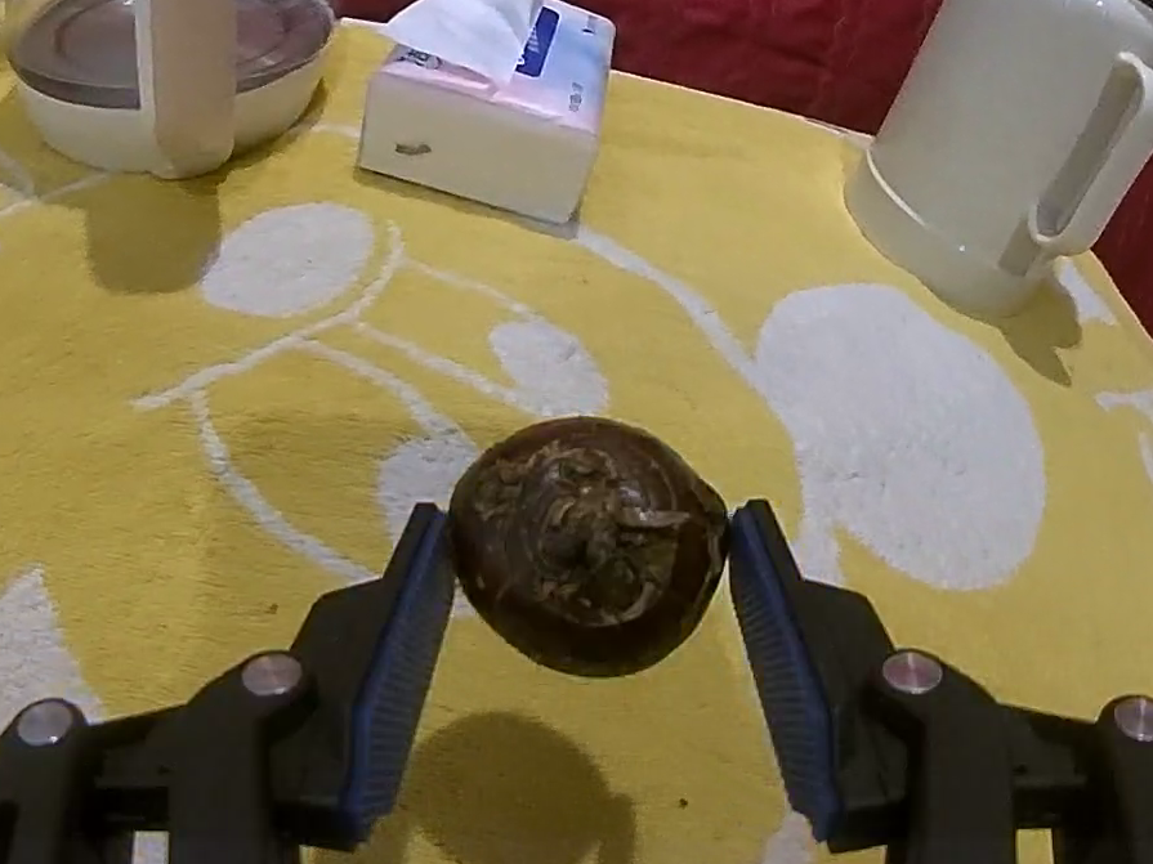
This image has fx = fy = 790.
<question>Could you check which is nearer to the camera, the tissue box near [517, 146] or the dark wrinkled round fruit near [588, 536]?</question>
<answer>The dark wrinkled round fruit.</answer>
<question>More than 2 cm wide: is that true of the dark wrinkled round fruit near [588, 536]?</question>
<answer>Yes.</answer>
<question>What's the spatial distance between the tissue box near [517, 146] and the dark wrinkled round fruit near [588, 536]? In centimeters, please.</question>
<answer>~21.7 cm.</answer>
